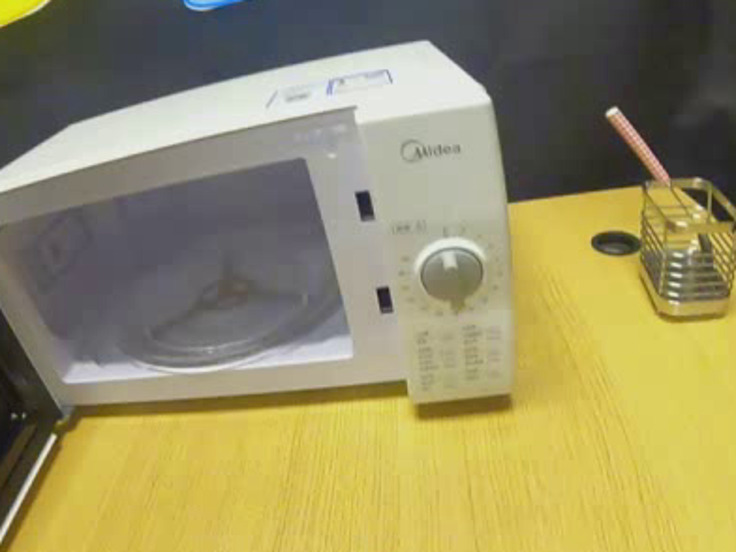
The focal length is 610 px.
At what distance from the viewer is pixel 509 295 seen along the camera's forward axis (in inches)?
14.87

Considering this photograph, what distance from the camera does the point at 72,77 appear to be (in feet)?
2.419

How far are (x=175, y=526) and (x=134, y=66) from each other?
0.662 metres

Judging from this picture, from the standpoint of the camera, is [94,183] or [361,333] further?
[361,333]

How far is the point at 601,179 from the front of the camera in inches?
30.20

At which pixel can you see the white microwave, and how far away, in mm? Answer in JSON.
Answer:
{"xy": [442, 198], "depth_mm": 344}

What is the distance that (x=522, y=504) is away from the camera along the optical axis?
345mm

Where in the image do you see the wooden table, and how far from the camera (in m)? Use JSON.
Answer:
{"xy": [678, 498], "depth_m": 0.323}

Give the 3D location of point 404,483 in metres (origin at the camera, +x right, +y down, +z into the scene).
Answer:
(0.029, 0.150, 0.375)

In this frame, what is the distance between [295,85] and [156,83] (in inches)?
14.97

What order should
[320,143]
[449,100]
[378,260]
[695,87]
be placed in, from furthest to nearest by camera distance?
[695,87] → [378,260] → [320,143] → [449,100]

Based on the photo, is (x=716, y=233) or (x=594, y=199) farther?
(x=594, y=199)

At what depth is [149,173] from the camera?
36.2 cm

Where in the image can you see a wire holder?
[688,246]

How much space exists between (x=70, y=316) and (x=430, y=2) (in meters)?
0.579

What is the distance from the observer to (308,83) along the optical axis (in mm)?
454

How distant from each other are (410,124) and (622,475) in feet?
0.891

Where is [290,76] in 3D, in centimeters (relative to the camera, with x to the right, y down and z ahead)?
(-6.0, -20.6, 52.4)

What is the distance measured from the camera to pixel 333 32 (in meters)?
0.711

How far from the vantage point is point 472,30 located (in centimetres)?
69.7
